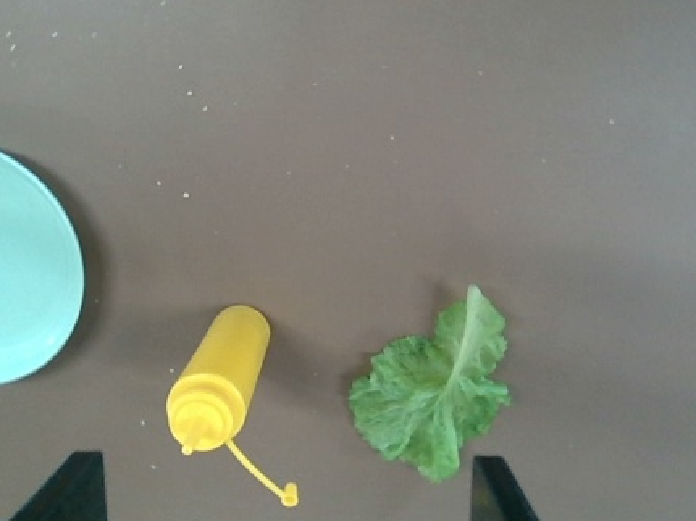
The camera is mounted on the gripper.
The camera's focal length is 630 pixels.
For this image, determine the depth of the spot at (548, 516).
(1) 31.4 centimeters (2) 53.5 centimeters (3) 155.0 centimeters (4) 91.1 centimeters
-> 2
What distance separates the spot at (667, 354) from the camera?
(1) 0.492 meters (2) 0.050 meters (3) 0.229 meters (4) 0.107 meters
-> 1
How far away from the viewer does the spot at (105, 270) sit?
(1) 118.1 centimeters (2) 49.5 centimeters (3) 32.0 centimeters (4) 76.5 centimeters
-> 2
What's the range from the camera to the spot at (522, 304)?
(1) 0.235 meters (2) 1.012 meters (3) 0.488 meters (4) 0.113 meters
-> 3
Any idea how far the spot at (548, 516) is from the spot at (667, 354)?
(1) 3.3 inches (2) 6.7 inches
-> 2
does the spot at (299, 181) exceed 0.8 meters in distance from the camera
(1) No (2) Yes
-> 1
